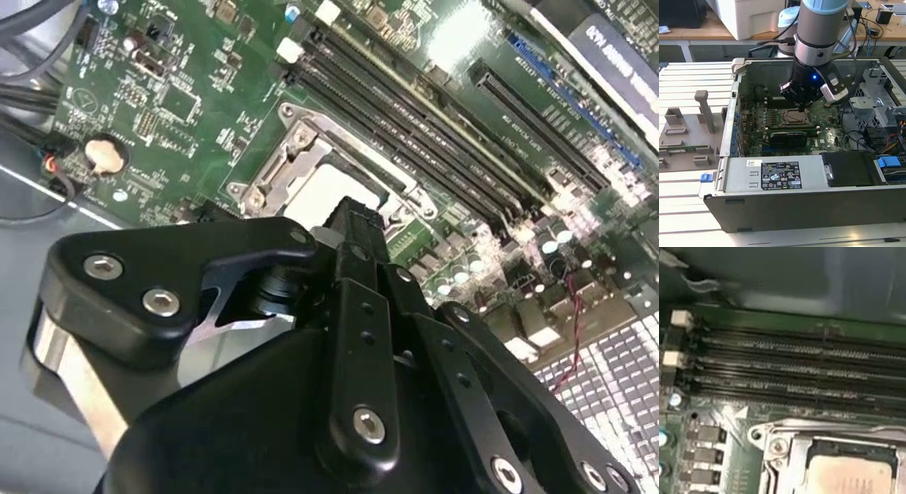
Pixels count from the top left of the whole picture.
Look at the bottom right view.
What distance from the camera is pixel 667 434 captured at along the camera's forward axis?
9.57 inches

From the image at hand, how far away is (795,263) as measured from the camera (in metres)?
0.210

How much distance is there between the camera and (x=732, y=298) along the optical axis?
258 millimetres

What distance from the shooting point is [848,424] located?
0.778ft

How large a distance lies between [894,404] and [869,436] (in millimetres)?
20

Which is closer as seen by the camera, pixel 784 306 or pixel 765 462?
pixel 765 462

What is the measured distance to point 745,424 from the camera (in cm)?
24.6

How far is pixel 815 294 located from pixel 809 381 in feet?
0.140

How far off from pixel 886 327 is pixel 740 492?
0.111 metres

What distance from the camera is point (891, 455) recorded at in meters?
0.229

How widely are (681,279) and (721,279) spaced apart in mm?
19

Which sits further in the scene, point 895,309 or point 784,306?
point 784,306

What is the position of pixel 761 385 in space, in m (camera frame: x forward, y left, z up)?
(0.249, 0.010, -0.008)

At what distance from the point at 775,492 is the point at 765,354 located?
0.069 m

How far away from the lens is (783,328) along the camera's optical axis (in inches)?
10.12

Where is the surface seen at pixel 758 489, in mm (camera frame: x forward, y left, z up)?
(236, 12, -58)

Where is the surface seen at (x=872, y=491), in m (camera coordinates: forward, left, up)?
(0.222, -0.042, -0.056)

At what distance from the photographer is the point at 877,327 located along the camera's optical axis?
0.250 metres

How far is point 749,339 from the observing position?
0.255m

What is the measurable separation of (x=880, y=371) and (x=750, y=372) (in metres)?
0.066
